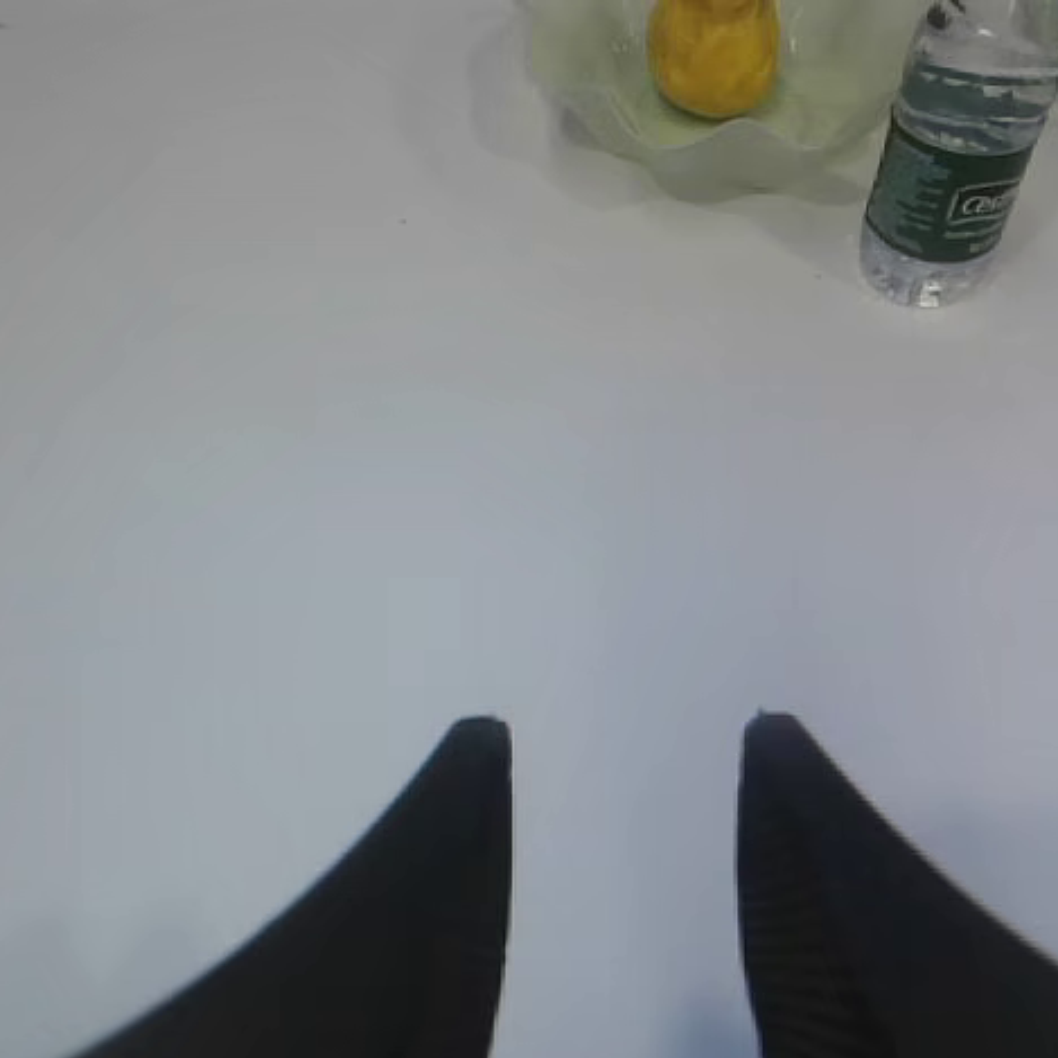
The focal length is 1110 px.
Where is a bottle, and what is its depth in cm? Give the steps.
Location: (989, 57)
Opposite edges: (891, 126), (1028, 163)
Apparent size = √((1028 - 891)² + (163 - 126)²) = 142 px
True size ≈ 5.6 cm
Depth = focal length × true size / apparent size = 1110 × 5.6 / 142 = 43.8 cm
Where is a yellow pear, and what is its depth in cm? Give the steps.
Location: (711, 46)
Opposite edges: (650, 59), (777, 59)
Apparent size = 777 - 650 = 127 px
True size ≈ 6.3 cm
Depth = focal length × true size / apparent size = 1110 × 6.3 / 127 = 55.1 cm
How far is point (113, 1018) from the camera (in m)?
0.308
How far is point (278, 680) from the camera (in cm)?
37.3
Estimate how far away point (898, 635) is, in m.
0.389
